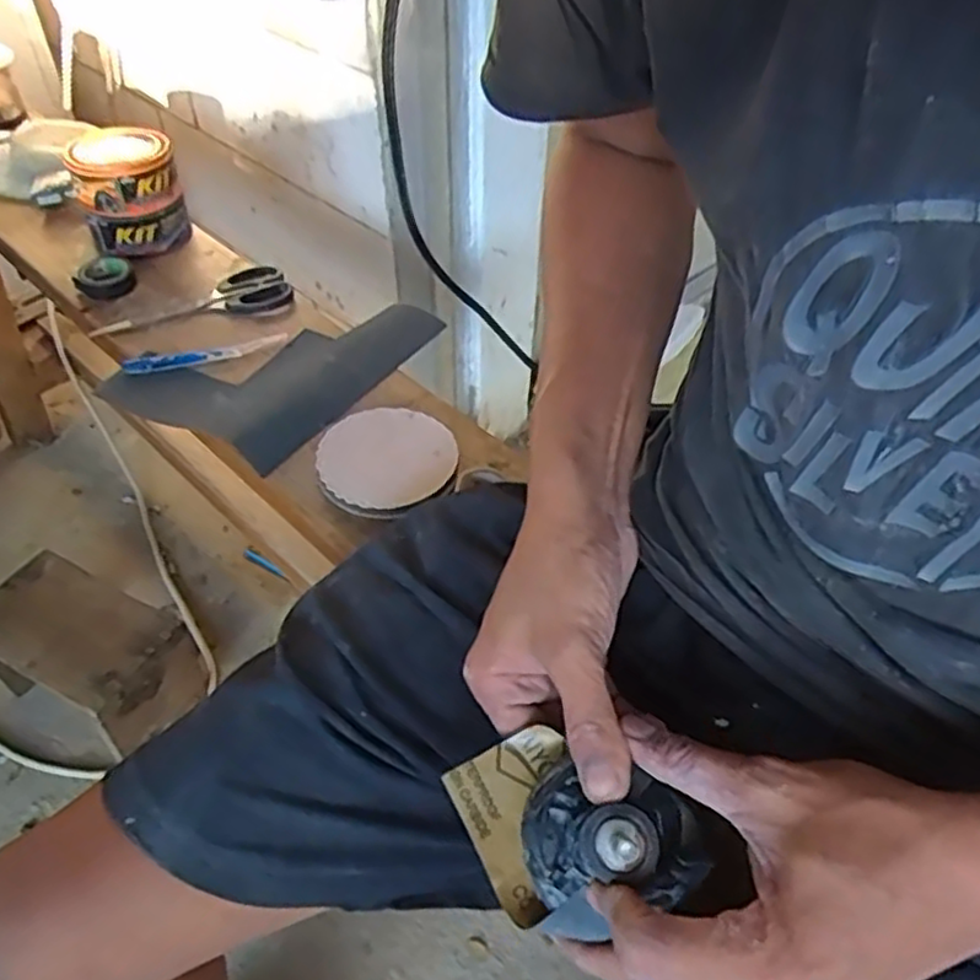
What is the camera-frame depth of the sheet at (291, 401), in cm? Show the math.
Edges: (113, 406), (445, 324)
Real size parallel to the image plane ≈ 33.3 cm
Apparent size = √((445 − 113)² + (406 − 324)²) = 342 px
Focal length ≈ 790 px
Distance from the camera = focal length × real size ÷ apparent size = 790 × 33.3 ÷ 342 = 76.9 cm
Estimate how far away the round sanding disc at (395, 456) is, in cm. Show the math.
Edges: (314, 461), (459, 461)
Real size parallel to the image plane ≈ 12.4 cm
Apparent size = 459 − 314 = 145 px
Distance from the camera = focal length × real size ÷ apparent size = 790 × 12.4 ÷ 145 = 67.6 cm
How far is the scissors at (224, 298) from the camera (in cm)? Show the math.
Edges: (89, 333), (288, 306)
Real size parallel to the image plane ≈ 21.1 cm
Apparent size = √((288 − 89)² + (333 − 306)²) = 201 px
Distance from the camera = focal length × real size ÷ apparent size = 790 × 21.1 ÷ 201 = 82.9 cm
